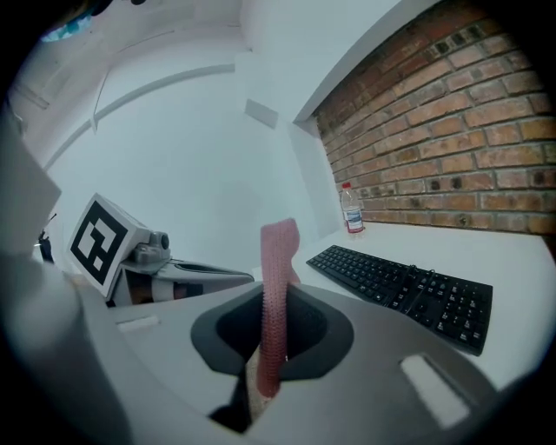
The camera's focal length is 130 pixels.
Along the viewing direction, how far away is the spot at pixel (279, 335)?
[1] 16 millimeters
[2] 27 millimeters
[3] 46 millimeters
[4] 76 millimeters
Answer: 4
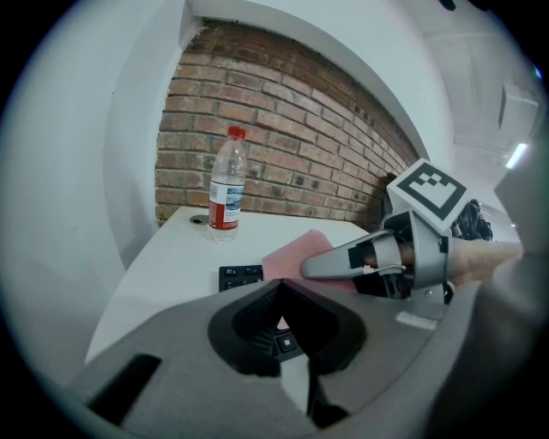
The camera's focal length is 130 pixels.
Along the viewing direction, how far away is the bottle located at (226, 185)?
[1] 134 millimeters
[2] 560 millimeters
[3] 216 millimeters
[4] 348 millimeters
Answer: 3
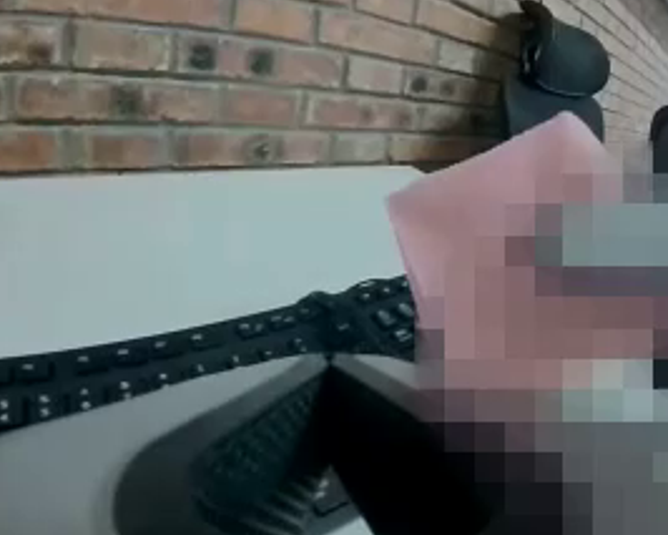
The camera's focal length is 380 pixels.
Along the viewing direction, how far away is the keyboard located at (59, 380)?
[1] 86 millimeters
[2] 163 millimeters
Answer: 2
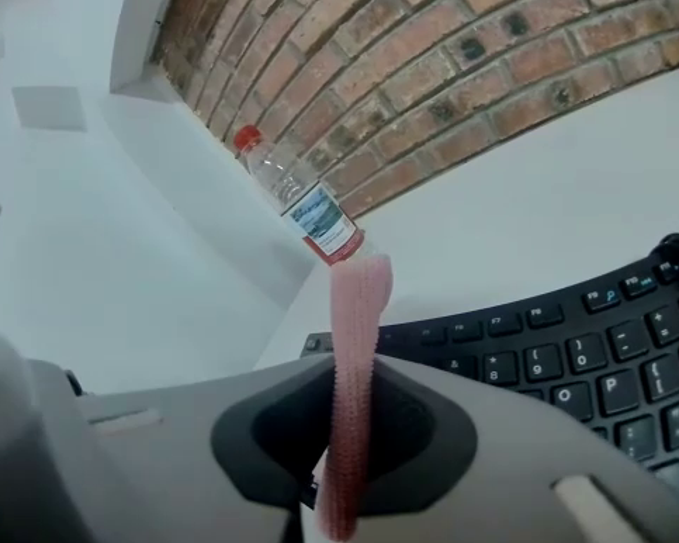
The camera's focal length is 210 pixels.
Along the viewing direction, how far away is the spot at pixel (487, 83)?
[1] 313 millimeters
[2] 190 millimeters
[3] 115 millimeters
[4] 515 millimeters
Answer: 2
